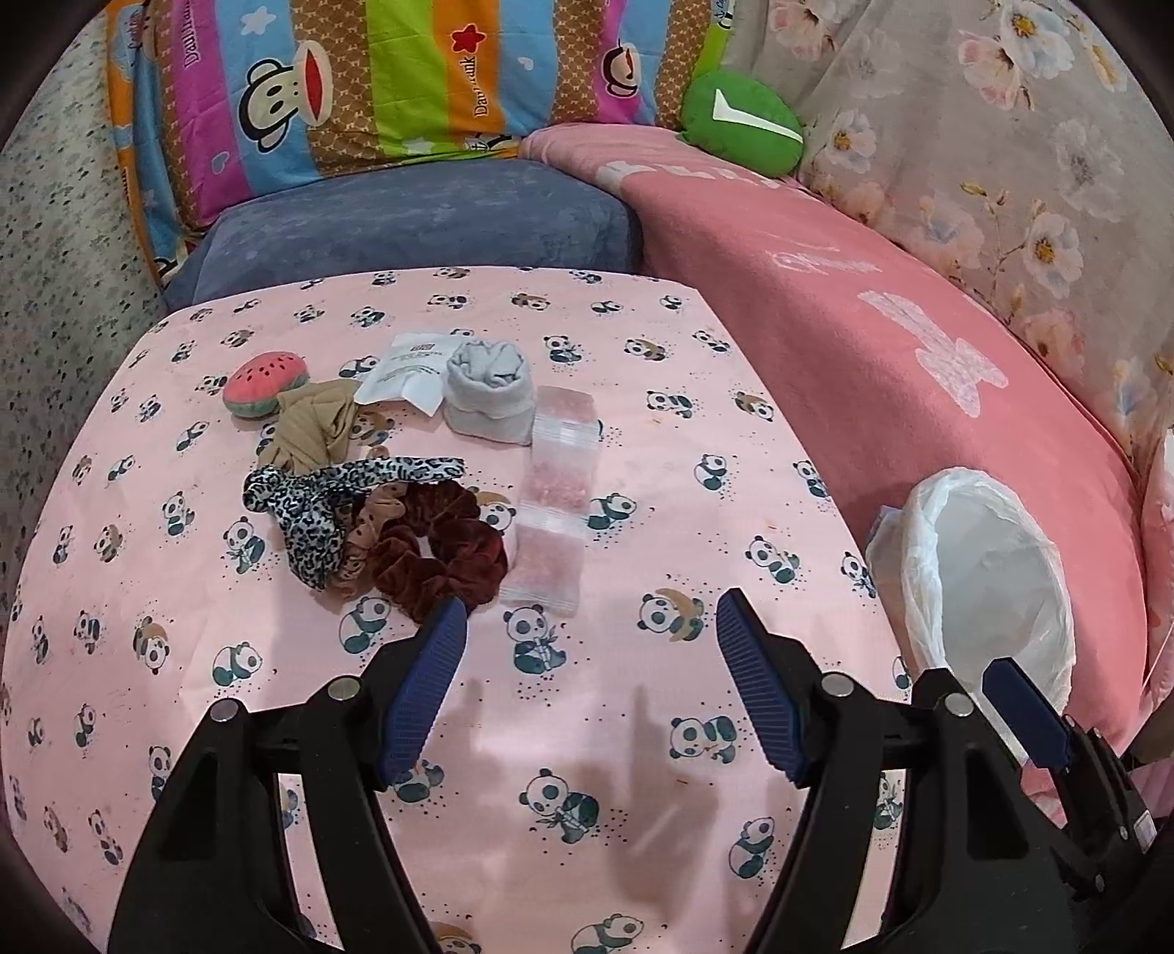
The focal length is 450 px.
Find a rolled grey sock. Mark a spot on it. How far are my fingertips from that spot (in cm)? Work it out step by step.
Where the fingertips would meet: at (587, 594), depth: about 13.1 cm
Rolled grey sock: at (489, 393), depth: about 24.3 cm
Forward = object depth - fingertip depth = 24.3 - 13.1 = 11.2 cm
Right of the fingertips: about -5.5 cm
Down from the fingertips: about -8.1 cm
Distance = sqrt(forward^2 + right^2 + down^2) = sqrt(11.2^2 + (-5.5)^2 + (-8.1)^2) = 14.9 cm
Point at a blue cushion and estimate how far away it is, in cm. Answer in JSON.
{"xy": [412, 213], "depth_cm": 54.5}
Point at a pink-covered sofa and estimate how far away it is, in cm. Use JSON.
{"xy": [881, 353], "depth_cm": 39.8}
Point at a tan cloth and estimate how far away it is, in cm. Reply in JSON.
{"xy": [316, 434], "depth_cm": 22.0}
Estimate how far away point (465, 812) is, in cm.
14.9
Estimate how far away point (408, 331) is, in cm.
33.9
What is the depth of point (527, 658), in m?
0.201
